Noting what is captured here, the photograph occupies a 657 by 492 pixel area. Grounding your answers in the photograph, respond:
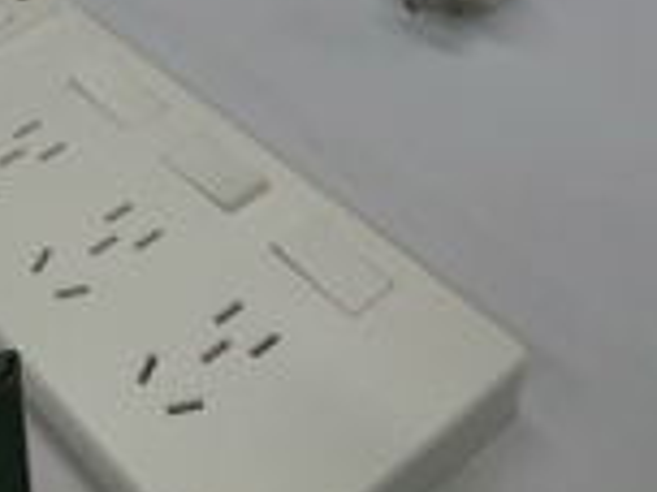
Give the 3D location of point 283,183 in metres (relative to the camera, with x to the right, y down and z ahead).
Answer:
(-0.012, -0.015, 0.243)

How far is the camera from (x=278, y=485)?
0.614 feet

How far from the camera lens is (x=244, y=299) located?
0.717 ft

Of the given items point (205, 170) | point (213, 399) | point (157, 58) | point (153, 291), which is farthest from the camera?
point (157, 58)

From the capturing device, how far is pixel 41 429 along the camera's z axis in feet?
0.74

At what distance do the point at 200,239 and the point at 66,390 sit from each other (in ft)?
0.17

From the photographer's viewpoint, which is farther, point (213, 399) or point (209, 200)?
point (209, 200)

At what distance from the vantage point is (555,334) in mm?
241

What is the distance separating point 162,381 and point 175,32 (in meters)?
0.16

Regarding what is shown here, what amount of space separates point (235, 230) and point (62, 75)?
0.08 metres

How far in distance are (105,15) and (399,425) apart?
205 millimetres

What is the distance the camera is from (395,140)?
290mm

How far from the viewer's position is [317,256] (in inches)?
8.91

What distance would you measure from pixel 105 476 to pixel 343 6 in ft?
0.64

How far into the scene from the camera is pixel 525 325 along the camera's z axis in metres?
0.24

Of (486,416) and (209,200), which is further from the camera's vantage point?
(209,200)

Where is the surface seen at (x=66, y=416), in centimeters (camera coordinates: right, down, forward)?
(-5.8, 3.8, 20.1)

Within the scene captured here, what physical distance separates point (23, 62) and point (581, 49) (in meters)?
0.17

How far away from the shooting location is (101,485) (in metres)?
0.21

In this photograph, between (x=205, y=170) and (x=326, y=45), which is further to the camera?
(x=326, y=45)

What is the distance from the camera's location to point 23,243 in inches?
9.15

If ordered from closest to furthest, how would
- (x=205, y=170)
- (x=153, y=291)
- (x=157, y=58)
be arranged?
(x=153, y=291) → (x=205, y=170) → (x=157, y=58)

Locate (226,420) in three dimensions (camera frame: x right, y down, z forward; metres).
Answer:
(-0.022, 0.038, 0.197)
